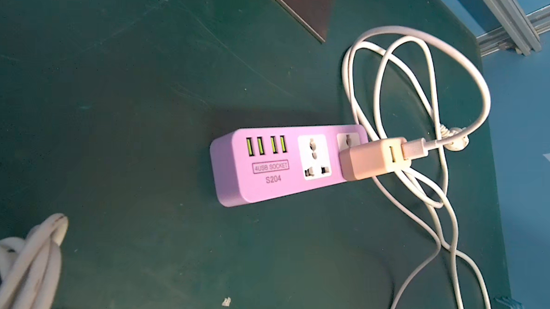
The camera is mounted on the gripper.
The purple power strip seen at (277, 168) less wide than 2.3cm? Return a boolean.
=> False
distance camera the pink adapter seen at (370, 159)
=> 24.8cm
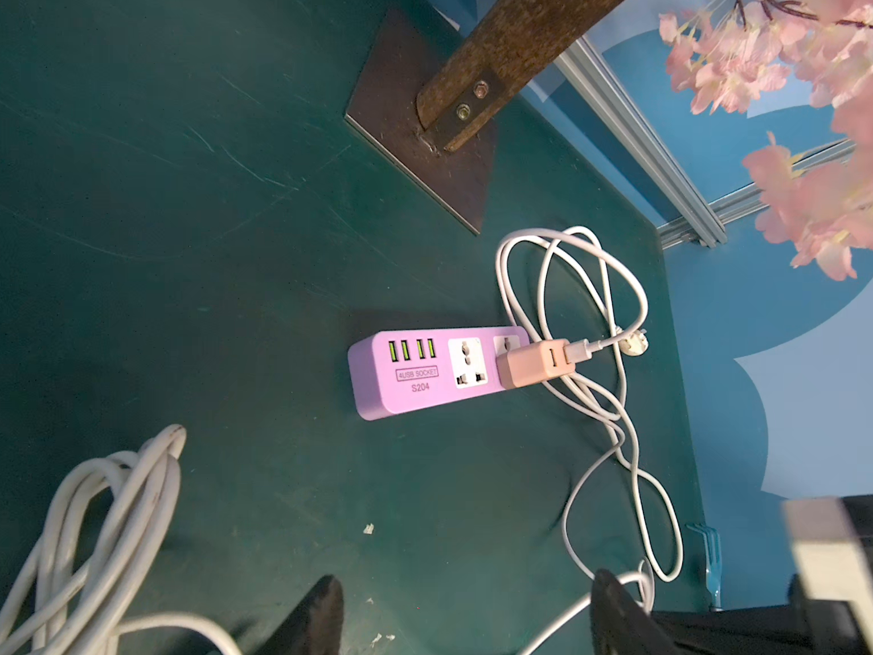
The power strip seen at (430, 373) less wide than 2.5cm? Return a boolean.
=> False
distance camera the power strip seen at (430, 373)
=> 25.0cm
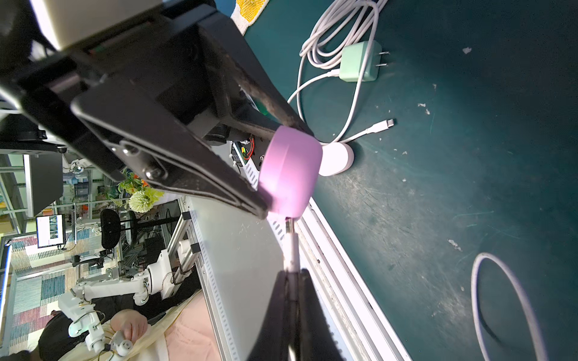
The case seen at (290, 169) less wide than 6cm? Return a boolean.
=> True
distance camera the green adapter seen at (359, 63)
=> 26.1cm
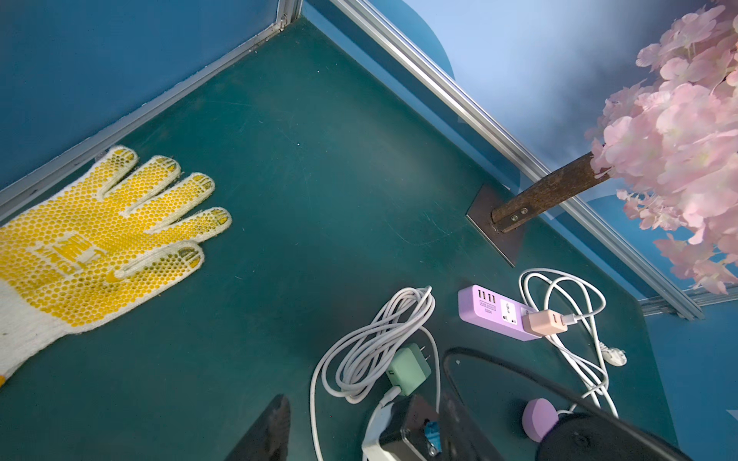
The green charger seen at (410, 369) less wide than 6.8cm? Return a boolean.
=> True
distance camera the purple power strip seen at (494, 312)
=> 39.3cm
